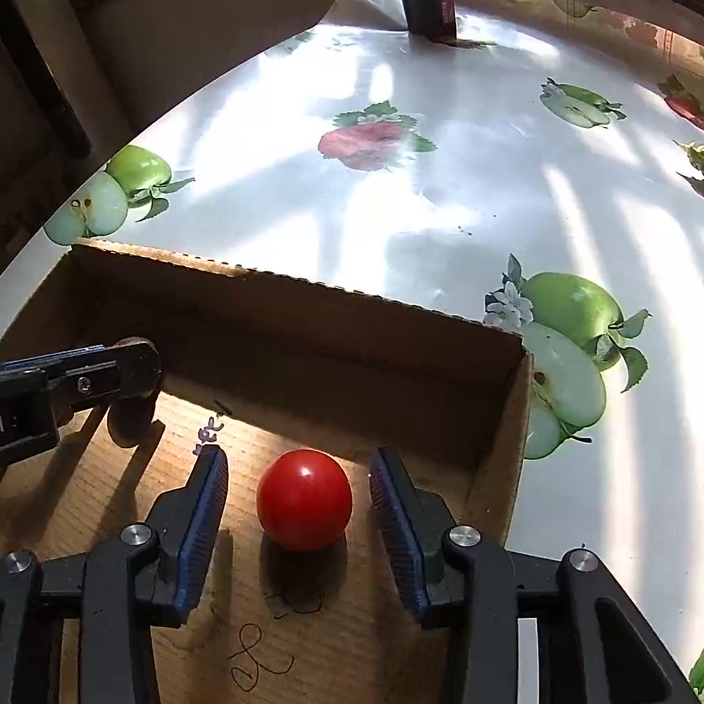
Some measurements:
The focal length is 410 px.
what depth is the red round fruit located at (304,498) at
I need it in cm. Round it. 10 cm
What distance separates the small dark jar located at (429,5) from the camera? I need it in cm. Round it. 30 cm
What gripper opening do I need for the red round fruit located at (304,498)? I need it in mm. 27 mm
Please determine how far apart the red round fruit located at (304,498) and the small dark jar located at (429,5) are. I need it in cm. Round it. 46 cm
